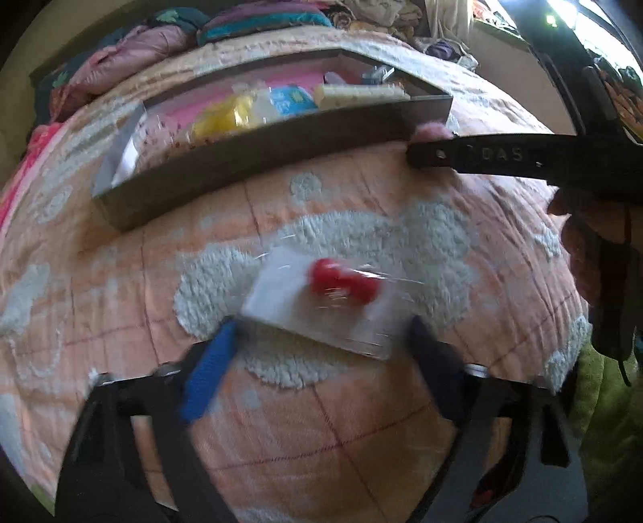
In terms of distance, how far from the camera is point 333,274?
0.106 m

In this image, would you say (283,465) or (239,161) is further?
(239,161)

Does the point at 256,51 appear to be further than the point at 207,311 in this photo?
Yes

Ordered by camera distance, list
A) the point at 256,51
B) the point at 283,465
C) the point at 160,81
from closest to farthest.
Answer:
the point at 283,465 < the point at 160,81 < the point at 256,51

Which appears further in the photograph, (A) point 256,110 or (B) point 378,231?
(A) point 256,110

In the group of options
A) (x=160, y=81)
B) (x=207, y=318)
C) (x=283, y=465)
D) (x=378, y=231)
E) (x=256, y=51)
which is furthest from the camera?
(x=256, y=51)

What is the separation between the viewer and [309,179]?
0.157 meters

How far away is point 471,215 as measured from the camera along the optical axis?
0.148 metres

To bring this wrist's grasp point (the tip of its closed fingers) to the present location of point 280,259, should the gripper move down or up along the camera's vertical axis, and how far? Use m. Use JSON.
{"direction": "up", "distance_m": 0.033}

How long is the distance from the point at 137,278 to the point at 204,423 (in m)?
0.092

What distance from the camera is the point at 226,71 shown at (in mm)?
249

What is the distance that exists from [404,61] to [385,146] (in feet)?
1.214

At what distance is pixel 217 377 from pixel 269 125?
0.137 metres

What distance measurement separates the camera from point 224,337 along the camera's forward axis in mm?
96

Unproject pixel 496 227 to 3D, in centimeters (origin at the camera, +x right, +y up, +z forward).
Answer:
(12.4, 2.1, 14.3)

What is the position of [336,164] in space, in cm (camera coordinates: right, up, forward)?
(1.1, 6.4, 16.5)

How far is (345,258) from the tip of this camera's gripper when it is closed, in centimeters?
3.6

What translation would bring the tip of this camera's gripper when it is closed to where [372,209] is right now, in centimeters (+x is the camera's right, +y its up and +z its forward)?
(3.2, 6.3, 1.7)

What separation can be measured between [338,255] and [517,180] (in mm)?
192

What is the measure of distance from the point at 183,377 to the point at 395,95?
0.216 m

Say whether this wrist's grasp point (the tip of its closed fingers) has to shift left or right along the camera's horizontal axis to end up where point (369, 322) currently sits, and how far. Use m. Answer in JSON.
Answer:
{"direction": "right", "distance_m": 0.023}

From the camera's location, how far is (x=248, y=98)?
15.1cm

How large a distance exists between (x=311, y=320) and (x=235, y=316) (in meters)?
0.037

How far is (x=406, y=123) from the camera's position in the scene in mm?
173

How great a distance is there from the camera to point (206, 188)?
0.149 m

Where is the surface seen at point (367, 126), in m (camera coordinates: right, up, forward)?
(0.034, 0.095, 0.162)

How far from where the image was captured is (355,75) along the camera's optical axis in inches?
10.74
